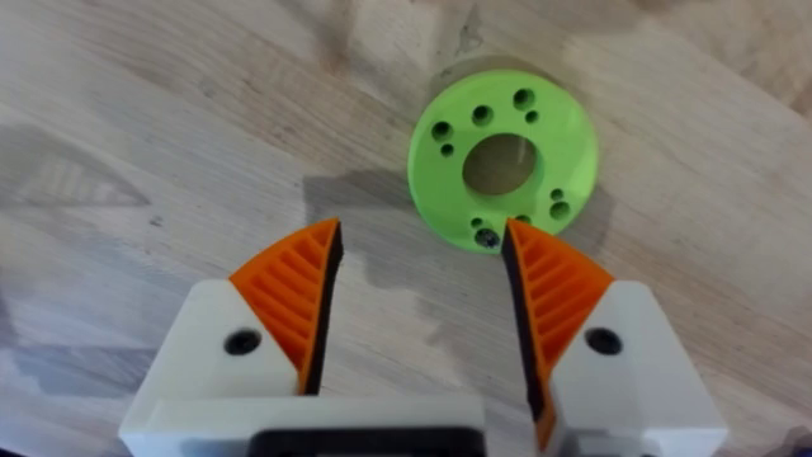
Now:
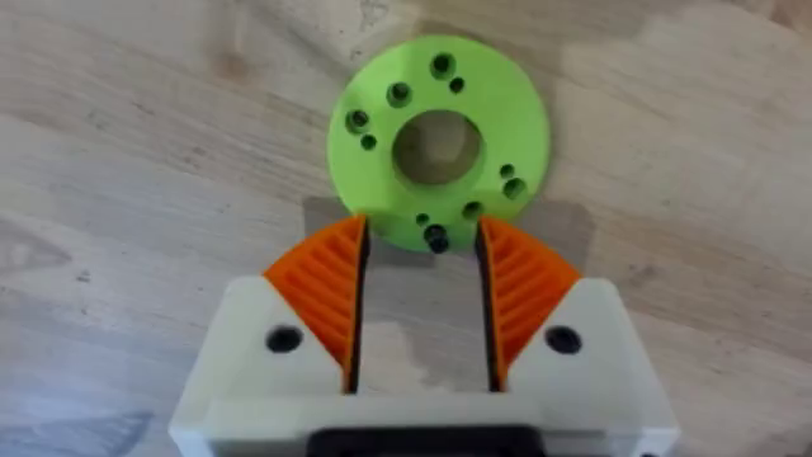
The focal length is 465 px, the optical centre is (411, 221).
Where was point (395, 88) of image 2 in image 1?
[477, 109]
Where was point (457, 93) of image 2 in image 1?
[530, 123]
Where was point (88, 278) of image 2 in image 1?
[160, 223]
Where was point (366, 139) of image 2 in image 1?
[445, 147]
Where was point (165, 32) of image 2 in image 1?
[286, 23]
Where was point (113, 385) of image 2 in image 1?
[158, 323]
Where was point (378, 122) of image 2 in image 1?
[459, 135]
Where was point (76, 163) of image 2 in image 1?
[177, 121]
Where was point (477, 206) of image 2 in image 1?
[525, 219]
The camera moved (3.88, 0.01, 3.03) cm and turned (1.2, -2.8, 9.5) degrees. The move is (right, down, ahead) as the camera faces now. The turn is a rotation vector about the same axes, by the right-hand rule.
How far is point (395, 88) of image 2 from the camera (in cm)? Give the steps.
Match in image 1: (477, 109)
Lens distortion: small
Corrected for the turn = (477, 109) rotated by (-1.2, 2.8, -9.5) degrees = (481, 107)
Parallax in x = 481 - 395 = 86 px
Pixels from centre = 481 - 411 = 70 px
Depth = (focal length · move right - pixels from centre · move ahead) / parallax = (465 · 3.88 - 70 · 3.03) / 86 = (1804.2 - 212.1) / 86 = 1592.1 / 86 = 18.5 cm
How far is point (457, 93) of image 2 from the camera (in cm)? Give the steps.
Match in image 1: (530, 123)
Lens distortion: small
Corrected for the turn = (530, 123) rotated by (-1.2, 2.8, -9.5) degrees = (537, 112)
Parallax in x = 537 - 457 = 80 px
Pixels from centre = 537 - 411 = 126 px
Depth = (focal length · move right - pixels from centre · move ahead) / parallax = (465 · 3.88 - 126 · 3.03) / 80 = (1804.2 - 381.78) / 80 = 1422.42 / 80 = 17.8 cm
